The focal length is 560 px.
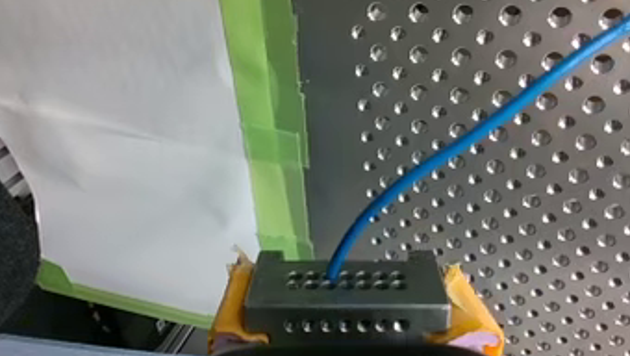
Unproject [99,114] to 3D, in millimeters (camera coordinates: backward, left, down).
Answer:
(-398, 150, -44)

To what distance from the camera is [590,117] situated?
0.26 m

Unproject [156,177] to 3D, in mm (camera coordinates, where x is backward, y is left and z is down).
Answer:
(-413, 116, 0)

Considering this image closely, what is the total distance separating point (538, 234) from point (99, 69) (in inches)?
11.37

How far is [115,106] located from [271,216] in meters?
0.13

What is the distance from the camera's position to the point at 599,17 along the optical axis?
0.23 meters

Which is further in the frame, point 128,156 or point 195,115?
point 128,156

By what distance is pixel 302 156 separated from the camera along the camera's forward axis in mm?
341

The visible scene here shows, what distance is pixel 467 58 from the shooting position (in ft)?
0.87

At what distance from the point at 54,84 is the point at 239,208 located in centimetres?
15.4

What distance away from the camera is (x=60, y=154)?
0.45 m

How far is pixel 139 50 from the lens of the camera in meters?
0.34

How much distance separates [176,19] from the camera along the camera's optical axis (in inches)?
12.50

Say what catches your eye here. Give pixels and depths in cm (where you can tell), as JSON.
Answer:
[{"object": "green tape", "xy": [264, 108], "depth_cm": 33.0}, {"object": "table", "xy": [588, 247], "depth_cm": 30.2}, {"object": "blue cable", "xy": [506, 114]}]

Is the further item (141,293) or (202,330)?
(202,330)

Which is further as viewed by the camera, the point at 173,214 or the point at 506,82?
the point at 173,214

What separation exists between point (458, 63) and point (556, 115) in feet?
0.17

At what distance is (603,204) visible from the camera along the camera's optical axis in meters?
0.28
